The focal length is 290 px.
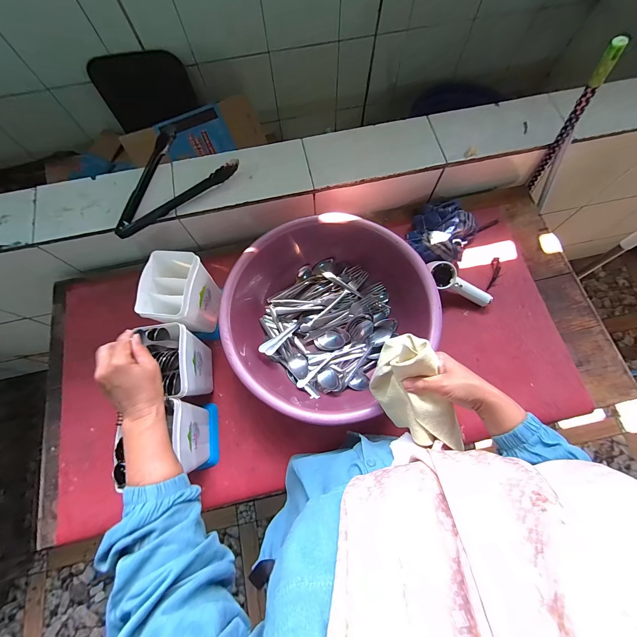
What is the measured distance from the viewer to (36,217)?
0.639 meters

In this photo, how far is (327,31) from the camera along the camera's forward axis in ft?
3.931

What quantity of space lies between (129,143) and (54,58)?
523 millimetres

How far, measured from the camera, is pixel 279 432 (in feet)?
1.926

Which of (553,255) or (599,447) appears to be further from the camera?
(599,447)

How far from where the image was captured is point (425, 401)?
0.405 m

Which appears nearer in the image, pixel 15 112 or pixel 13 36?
pixel 13 36

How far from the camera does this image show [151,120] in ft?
4.414

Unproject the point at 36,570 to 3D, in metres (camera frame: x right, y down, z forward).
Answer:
(-1.065, 0.955, 1.099)

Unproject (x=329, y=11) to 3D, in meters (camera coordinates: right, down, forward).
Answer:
(0.041, -1.188, 1.145)

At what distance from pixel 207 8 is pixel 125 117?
58.1 centimetres

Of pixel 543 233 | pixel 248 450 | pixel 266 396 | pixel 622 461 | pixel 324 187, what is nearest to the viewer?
pixel 266 396

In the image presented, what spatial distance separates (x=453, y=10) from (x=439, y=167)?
112.3 centimetres

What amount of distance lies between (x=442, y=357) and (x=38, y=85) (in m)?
1.860

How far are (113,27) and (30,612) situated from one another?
7.050ft

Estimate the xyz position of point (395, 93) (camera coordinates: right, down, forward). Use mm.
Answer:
(394, -1146, 1503)

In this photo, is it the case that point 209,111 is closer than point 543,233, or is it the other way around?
point 543,233

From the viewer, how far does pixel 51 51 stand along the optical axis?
3.757ft

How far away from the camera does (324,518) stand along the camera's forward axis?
26.8 centimetres

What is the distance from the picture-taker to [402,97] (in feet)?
5.011

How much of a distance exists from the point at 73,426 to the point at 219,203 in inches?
21.86

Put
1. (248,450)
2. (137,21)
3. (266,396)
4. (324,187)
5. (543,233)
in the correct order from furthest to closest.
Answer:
(137,21)
(543,233)
(324,187)
(248,450)
(266,396)

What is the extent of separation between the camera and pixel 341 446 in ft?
1.830
